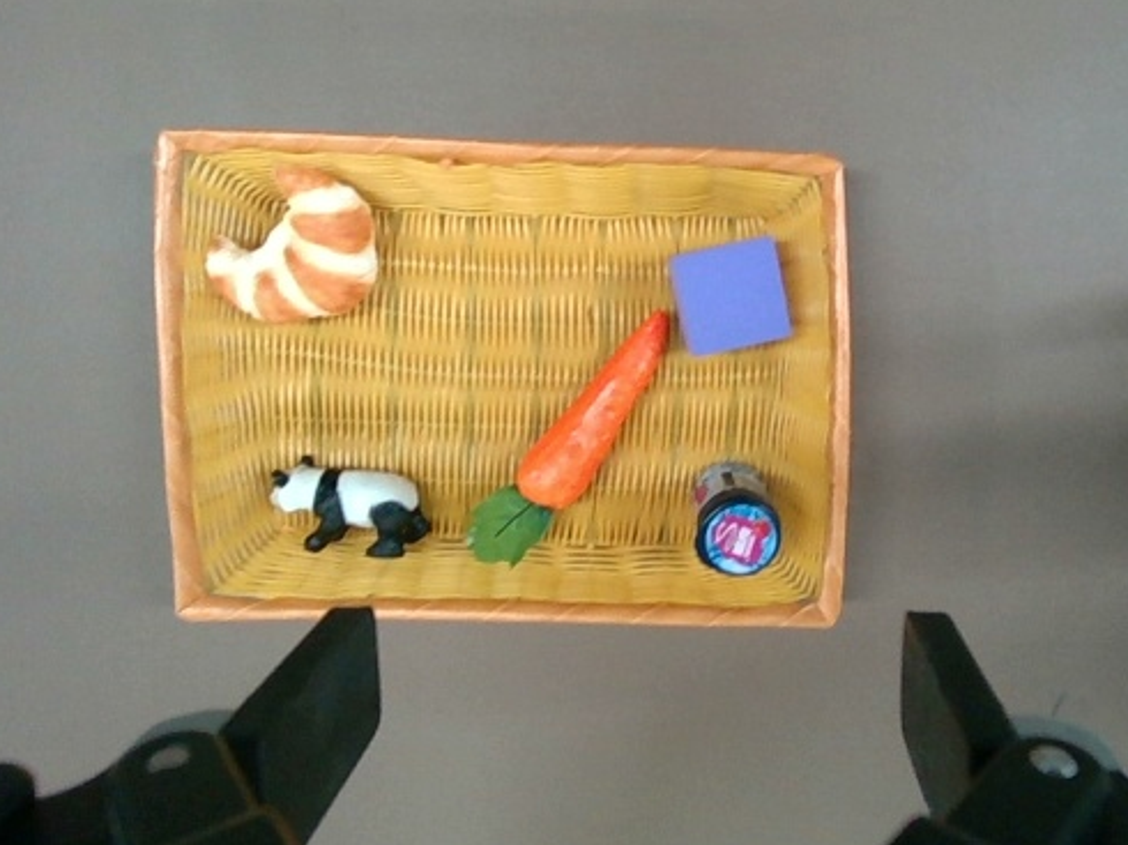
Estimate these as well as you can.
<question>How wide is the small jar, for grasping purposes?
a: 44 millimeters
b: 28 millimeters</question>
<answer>a</answer>
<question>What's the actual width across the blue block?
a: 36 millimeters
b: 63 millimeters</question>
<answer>b</answer>
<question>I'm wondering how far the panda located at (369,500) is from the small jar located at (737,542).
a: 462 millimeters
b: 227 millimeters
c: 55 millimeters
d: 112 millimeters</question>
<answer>b</answer>
